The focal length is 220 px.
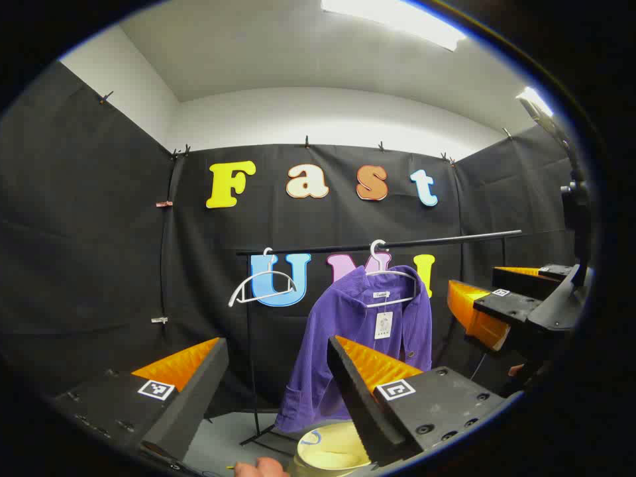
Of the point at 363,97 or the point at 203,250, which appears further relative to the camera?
the point at 363,97

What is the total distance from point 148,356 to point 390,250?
1.42m

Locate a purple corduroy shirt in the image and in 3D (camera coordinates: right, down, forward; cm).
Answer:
[358,331], at (11.6, 27.6, 50.9)

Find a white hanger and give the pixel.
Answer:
(387, 275)

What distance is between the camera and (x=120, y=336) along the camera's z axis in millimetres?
501

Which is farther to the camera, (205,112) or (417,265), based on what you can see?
(205,112)

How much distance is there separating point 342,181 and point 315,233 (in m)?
0.37

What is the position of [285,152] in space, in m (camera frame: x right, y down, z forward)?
(-0.166, -0.559, 1.115)

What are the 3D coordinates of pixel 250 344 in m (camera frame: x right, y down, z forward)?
(-0.330, 0.638, 0.950)

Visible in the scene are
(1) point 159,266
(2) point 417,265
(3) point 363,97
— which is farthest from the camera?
(3) point 363,97

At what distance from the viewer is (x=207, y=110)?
1.42 m

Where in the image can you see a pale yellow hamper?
[328,450]

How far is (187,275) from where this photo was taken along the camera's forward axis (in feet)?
3.10

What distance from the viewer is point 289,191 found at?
1080 mm

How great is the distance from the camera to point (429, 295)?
1.12 meters

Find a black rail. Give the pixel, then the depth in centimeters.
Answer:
[387,245], 52.8 centimeters

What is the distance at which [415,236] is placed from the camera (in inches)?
45.98

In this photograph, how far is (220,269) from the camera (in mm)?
985

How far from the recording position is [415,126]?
5.153ft

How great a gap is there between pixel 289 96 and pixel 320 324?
81.26 inches

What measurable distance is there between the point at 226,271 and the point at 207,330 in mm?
404
